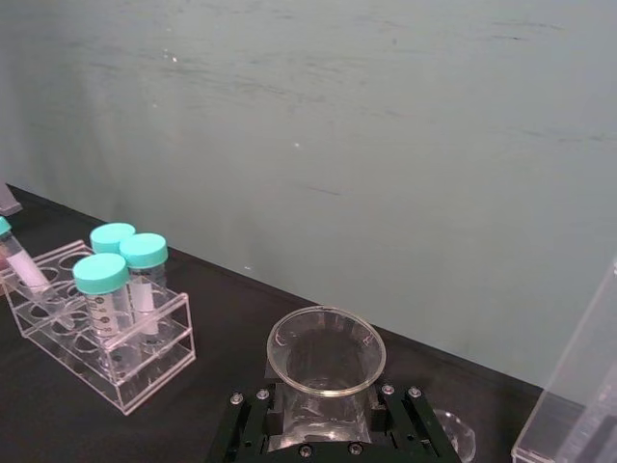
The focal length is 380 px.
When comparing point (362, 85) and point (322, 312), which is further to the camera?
point (362, 85)

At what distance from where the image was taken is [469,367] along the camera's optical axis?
36.4 centimetres

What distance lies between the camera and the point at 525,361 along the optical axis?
0.76 metres

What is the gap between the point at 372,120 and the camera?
686 millimetres

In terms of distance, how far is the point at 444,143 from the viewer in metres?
0.64

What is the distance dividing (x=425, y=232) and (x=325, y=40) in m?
0.40

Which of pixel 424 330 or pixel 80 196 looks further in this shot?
pixel 80 196

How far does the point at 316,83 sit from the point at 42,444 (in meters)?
0.65

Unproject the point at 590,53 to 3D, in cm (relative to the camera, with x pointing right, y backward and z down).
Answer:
(37.3, -49.6, -23.6)

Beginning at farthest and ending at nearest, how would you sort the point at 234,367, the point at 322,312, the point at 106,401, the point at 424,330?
the point at 424,330 > the point at 234,367 > the point at 106,401 > the point at 322,312

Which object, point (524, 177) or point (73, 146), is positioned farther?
point (73, 146)

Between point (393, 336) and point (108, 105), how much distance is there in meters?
0.98

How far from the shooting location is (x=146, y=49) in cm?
86.7

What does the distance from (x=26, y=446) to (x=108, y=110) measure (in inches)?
37.07

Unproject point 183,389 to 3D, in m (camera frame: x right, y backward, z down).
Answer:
(-0.106, -0.326, 0.135)

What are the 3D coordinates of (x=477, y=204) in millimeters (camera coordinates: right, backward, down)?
(297, -657, -50)

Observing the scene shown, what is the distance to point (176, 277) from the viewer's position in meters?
0.47

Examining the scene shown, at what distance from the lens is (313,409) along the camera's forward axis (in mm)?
135

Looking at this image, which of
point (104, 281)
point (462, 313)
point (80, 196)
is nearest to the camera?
point (104, 281)

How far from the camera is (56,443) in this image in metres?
0.28

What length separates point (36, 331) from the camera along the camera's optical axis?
14.55 inches

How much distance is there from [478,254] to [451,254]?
4.9 centimetres

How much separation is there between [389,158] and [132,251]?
0.53m
